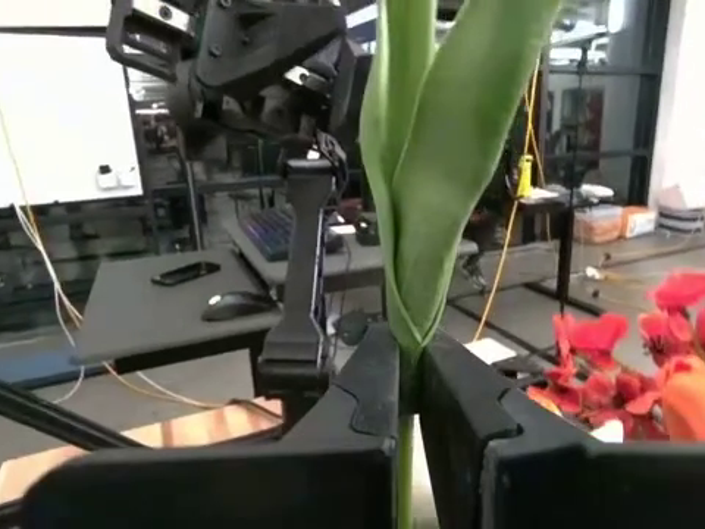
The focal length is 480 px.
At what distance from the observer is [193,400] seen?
2276 mm

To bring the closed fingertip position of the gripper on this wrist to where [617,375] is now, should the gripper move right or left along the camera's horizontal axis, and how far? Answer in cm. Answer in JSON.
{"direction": "right", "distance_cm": 10.7}

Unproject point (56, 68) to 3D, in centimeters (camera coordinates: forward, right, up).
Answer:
(261.5, -159.2, 105.6)

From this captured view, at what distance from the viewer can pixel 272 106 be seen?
0.28 m

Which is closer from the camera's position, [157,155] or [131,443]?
[131,443]

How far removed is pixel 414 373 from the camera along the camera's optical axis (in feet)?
0.30

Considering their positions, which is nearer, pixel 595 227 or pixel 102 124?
pixel 102 124

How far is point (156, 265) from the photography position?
1277 millimetres

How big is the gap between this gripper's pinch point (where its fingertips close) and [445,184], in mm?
38

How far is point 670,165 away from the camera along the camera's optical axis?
15.236ft

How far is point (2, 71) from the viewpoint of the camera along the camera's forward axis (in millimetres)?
2534

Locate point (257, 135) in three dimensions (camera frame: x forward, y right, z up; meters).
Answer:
(0.325, -0.064, 0.087)

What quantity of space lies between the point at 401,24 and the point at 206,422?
690 mm

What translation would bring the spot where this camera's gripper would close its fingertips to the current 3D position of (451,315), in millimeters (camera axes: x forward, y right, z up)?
(3172, 675, -333)

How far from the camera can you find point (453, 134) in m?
0.09

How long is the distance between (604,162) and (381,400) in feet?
17.91

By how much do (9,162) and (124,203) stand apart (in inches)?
23.59

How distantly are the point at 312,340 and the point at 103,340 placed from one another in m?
0.50

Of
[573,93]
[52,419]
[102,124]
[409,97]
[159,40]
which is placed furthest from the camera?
[573,93]

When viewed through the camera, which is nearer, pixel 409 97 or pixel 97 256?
pixel 409 97

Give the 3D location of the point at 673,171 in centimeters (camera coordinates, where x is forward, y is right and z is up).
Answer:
(462.8, 323.2, 93.9)

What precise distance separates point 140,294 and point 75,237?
2405 mm

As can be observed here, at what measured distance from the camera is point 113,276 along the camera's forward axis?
120.2cm

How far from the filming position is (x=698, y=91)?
431.3 cm

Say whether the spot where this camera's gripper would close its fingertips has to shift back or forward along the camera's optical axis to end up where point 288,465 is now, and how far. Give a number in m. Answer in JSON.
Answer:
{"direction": "back", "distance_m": 0.074}

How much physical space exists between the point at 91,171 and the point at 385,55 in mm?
3154

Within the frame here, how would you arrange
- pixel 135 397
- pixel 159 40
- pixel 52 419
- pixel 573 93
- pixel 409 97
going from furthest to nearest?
pixel 573 93, pixel 135 397, pixel 52 419, pixel 159 40, pixel 409 97
